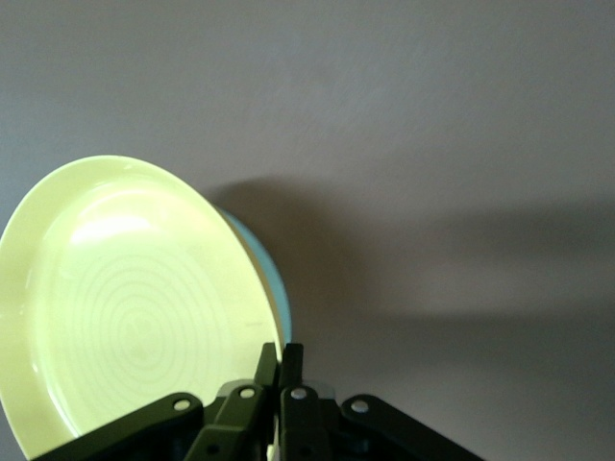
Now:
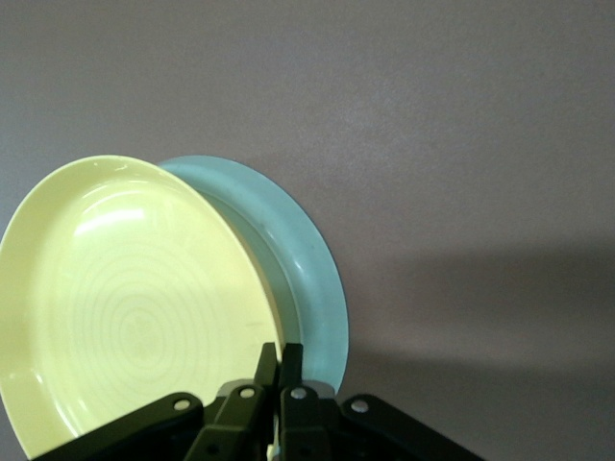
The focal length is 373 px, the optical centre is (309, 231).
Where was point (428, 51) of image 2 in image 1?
[337, 151]
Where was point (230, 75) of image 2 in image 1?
[200, 146]
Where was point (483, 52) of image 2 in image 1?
[372, 157]
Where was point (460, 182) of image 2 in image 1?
[356, 242]
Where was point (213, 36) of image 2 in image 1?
[187, 115]
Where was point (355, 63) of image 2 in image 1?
[289, 152]
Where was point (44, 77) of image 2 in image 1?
[49, 123]
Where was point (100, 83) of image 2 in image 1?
[97, 135]
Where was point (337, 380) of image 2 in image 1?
hidden
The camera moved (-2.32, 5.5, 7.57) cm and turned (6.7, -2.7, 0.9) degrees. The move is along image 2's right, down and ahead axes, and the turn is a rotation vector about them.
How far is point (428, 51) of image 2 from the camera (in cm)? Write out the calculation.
In image 1: (337, 151)
Lens distortion: small
Corrected for the turn = (337, 151) rotated by (-6.7, 2.7, -0.9) degrees = (353, 195)
Disparity in y = 195 − 51 = 144 px
Pixels from centre = 195 − 231 = -36 px
Depth = (focal length × move down − pixels from centre × move ahead) / disparity = (373 × 5.5 − (-36) × 7.57) / 144 = (2051.5 − (-272.52)) / 144 = 2324.02 / 144 = 16.1 cm
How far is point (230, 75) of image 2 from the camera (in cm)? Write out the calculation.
In image 1: (200, 146)
Lens distortion: small
Corrected for the turn = (200, 146) rotated by (-6.7, 2.7, -0.9) degrees = (220, 193)
Disparity in y = 193 − 75 = 118 px
Pixels from centre = 193 − 231 = -38 px
Depth = (focal length × move down − pixels from centre × move ahead) / disparity = (373 × 5.5 − (-38) × 7.57) / 118 = (2051.5 − (-287.66)) / 118 = 2339.16 / 118 = 19.8 cm
